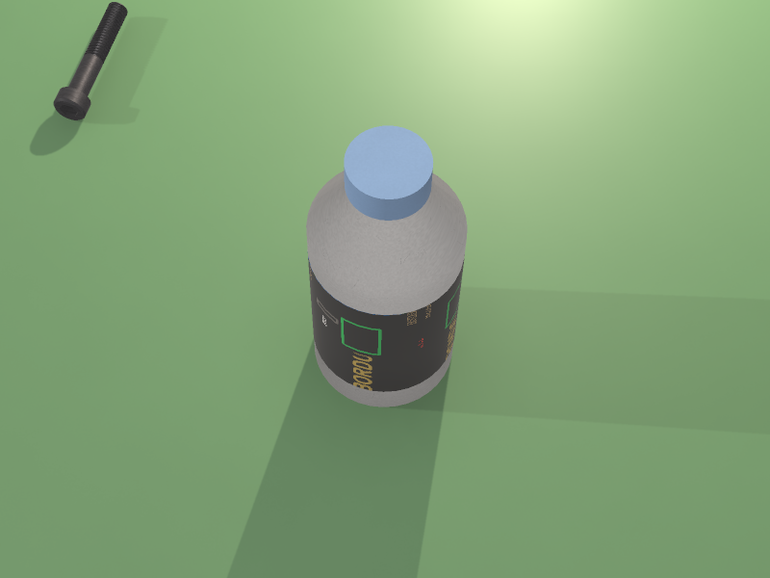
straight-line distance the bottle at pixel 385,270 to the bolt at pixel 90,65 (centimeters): 22.9
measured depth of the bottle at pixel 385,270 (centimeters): 46.6
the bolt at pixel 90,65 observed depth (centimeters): 62.2
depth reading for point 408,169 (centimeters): 44.9
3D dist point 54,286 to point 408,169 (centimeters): 20.2
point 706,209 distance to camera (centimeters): 60.2
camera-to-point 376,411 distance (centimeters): 55.1
